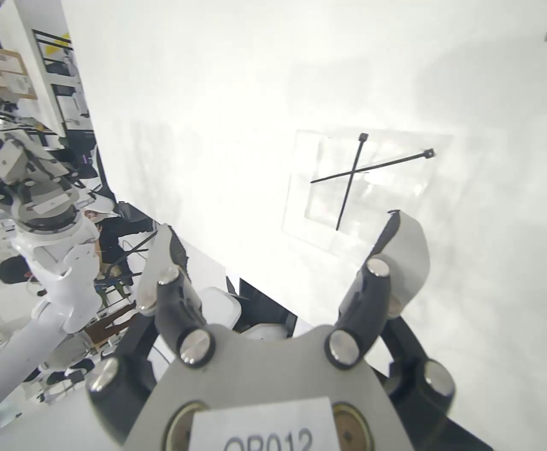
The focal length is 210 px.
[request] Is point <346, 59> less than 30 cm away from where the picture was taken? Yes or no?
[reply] yes
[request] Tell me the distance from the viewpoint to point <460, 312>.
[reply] approx. 15.5 cm
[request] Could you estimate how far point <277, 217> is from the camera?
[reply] approx. 23.7 cm
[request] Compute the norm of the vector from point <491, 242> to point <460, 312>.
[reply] approx. 6.3 cm
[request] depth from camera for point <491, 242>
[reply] approx. 13.3 cm
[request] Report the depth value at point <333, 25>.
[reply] approx. 15.1 cm
